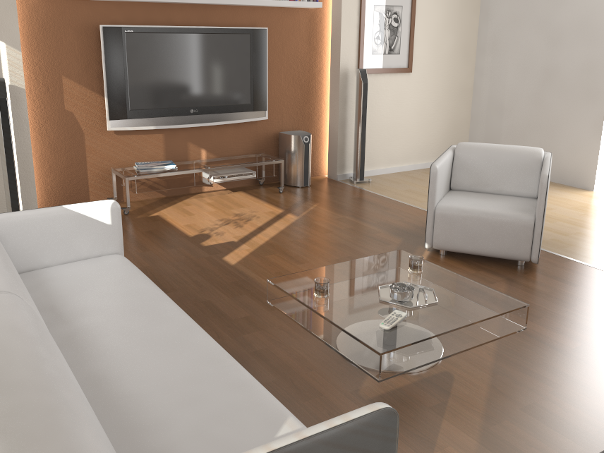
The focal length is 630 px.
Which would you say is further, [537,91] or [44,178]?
[537,91]

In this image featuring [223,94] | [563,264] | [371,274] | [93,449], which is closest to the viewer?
[93,449]

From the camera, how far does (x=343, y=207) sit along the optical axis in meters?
5.65

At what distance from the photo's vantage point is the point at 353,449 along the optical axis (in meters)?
1.46

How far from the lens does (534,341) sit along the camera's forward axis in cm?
324

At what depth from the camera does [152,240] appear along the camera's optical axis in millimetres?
4676

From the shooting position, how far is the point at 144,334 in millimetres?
2427

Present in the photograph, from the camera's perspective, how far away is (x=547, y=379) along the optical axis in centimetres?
288

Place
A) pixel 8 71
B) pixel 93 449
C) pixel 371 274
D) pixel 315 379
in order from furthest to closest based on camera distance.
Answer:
pixel 8 71, pixel 371 274, pixel 315 379, pixel 93 449

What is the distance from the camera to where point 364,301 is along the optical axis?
9.67 feet

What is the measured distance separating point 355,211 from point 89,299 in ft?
10.3

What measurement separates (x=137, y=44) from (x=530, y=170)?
11.1 feet

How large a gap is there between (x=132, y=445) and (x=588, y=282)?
10.5 ft

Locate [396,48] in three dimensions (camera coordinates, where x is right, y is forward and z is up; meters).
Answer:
(1.01, 6.64, 1.90)

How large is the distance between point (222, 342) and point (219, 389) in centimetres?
112

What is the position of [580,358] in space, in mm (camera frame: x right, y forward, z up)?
(1357, 3078, -641)

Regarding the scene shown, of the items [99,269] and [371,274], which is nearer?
[99,269]

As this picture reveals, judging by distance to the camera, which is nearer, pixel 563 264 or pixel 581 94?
pixel 563 264

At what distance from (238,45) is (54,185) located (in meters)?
2.09

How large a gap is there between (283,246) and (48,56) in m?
2.50

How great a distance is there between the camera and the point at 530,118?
22.4 feet

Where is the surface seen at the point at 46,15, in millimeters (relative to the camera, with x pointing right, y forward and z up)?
(-2052, 4962, 1689)

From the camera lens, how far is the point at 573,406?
2678mm
